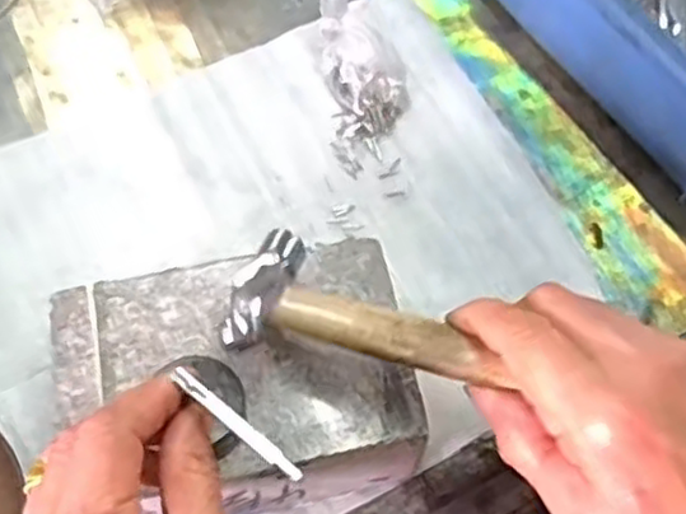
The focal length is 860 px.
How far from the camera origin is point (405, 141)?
0.496 metres

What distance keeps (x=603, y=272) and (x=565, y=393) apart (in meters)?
0.203

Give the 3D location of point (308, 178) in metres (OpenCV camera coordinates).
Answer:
(-0.019, -0.043, 0.475)

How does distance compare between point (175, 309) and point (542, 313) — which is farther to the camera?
point (175, 309)

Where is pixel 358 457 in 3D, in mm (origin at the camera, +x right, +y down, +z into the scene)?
(6, 81, 344)

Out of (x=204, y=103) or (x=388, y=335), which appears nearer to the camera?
(x=388, y=335)

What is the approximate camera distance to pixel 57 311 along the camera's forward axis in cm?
36.3

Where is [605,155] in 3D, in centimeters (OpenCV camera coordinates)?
(15.0, -5.7, 50.0)

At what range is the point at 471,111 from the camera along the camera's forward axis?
508 millimetres

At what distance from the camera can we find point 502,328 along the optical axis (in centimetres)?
30.1

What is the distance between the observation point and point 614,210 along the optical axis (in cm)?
48.2

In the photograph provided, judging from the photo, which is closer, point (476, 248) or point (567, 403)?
point (567, 403)

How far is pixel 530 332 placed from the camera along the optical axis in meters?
0.296

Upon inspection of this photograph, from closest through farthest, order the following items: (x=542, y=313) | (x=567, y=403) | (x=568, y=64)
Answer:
(x=567, y=403)
(x=542, y=313)
(x=568, y=64)

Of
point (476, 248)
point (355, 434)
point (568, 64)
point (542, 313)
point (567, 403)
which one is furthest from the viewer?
point (568, 64)

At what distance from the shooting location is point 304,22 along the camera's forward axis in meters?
0.534

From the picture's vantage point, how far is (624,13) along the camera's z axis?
0.447 m

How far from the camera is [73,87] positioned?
49.8cm

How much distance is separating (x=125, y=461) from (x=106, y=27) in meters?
0.344

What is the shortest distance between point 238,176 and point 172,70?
0.086 m

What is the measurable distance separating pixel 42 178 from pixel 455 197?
0.740ft

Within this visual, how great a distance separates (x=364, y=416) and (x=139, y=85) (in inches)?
10.04

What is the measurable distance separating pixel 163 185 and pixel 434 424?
0.191 meters
